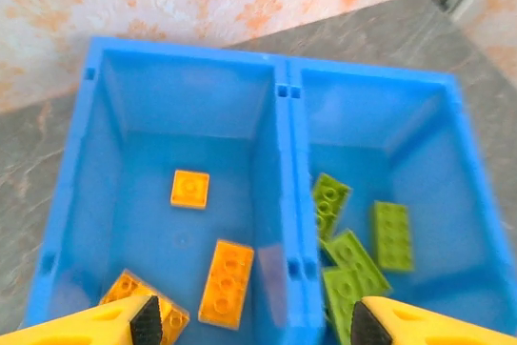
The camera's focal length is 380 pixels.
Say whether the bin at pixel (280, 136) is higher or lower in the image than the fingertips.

higher

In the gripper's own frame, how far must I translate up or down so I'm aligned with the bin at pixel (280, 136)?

down: 21 millimetres

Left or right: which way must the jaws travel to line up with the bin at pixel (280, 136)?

right

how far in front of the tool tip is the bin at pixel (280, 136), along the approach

around 186 millimetres

